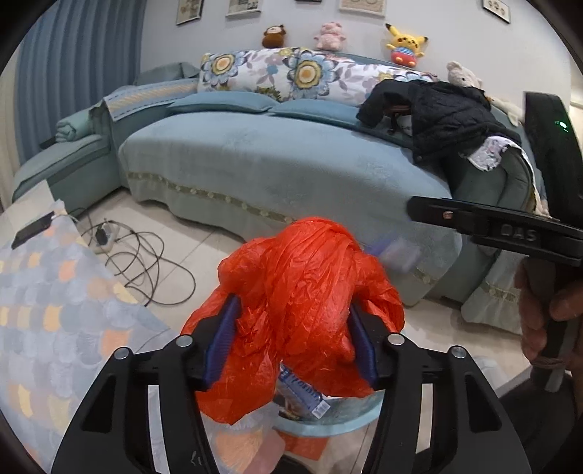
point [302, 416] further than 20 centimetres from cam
Yes.
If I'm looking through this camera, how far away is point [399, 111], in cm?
67.5 centimetres or so.
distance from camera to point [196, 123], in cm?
Roughly 79.3 centimetres.
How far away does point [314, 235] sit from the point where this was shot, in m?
0.115 metres, roughly.
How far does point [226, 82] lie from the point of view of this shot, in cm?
It's 102.0 centimetres away.
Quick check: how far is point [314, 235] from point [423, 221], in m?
It's about 0.091 metres.
